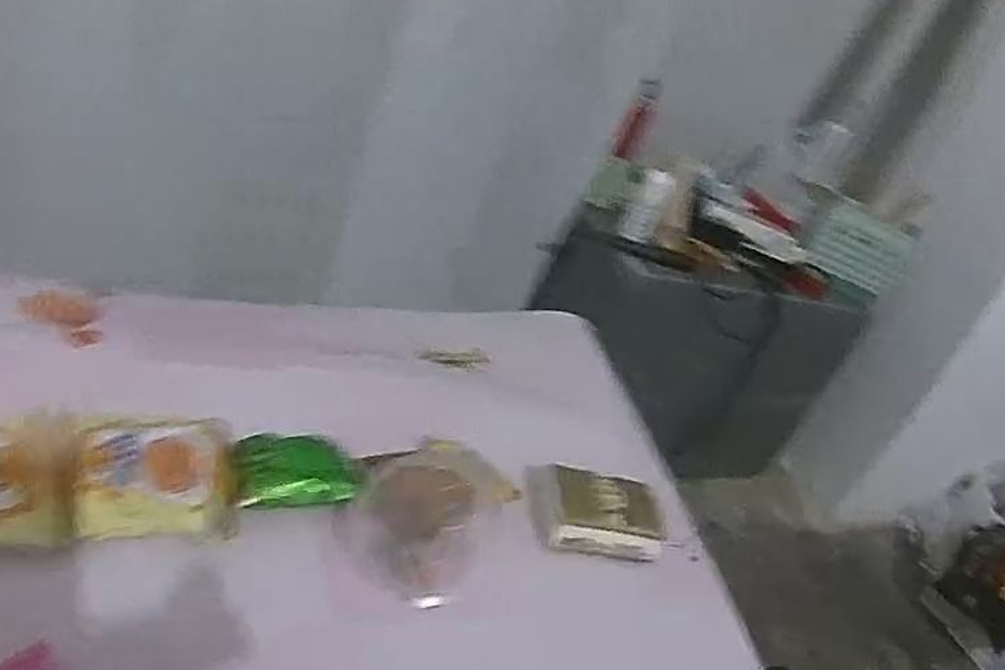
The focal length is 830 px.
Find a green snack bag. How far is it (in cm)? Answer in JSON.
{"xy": [273, 469], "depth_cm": 46.2}
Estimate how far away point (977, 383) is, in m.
1.29
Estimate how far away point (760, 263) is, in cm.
116.8
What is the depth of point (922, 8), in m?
1.09
